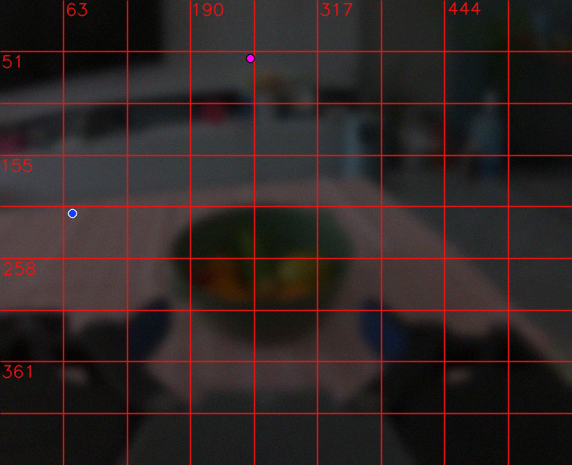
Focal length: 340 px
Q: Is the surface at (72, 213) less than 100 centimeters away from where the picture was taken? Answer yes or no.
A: Yes
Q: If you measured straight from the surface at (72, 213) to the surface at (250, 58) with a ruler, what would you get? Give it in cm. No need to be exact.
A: 158
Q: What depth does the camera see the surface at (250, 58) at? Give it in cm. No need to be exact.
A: 183
